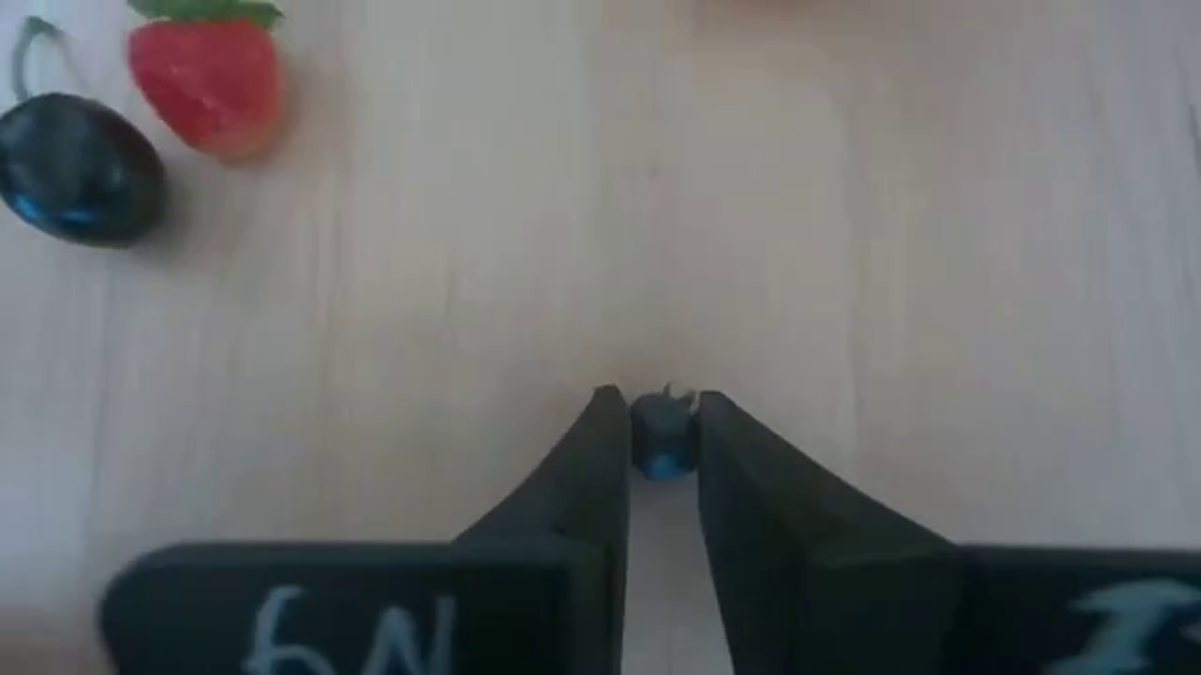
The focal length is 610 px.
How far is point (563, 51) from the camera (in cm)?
11.4
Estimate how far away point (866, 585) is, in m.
0.044
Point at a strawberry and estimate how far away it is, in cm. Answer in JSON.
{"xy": [207, 75], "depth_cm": 10.6}
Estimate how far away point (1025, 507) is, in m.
0.107
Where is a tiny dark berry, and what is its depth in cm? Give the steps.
Location: (661, 445)
Opposite edges: (664, 389), (664, 479)
Size in the image = 479 − 389 = 90 px
Physical size ≈ 1.6 cm
Distance from the camera = focal length × physical size ÷ size in the image = 610 × 1.6 ÷ 90 = 10.8 cm
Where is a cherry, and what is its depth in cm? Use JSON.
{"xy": [76, 169], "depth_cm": 10.0}
